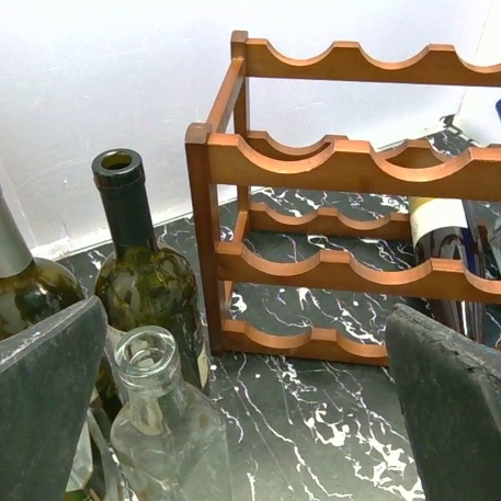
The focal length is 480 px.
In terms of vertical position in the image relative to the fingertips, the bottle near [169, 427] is further down.
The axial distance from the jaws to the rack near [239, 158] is 19.8 centimetres.
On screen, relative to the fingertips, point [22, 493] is lower.
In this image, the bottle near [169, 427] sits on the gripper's left.
